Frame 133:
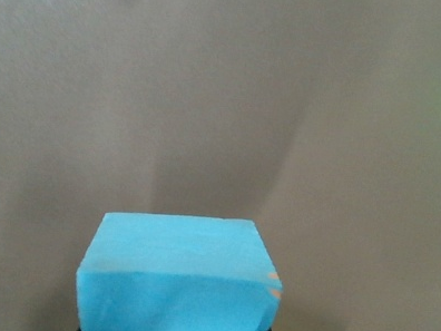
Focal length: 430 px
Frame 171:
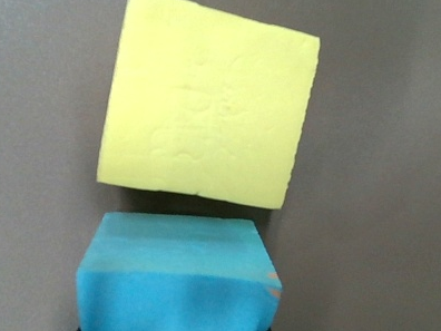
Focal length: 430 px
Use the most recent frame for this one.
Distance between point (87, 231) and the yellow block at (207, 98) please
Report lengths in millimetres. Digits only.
96
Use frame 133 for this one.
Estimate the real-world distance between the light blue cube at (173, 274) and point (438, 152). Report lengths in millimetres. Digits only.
254
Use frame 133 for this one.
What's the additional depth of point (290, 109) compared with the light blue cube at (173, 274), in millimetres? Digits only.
147
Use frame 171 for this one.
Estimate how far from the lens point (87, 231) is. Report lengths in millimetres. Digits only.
193
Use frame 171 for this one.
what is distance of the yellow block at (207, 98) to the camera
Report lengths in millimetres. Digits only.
134
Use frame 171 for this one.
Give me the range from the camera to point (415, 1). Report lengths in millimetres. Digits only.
205
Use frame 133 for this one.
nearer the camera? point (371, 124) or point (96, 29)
point (96, 29)
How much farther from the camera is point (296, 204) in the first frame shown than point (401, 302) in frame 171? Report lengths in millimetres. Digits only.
39
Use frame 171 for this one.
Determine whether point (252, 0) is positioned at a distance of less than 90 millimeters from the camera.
No
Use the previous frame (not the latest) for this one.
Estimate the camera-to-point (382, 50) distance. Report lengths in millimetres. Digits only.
281
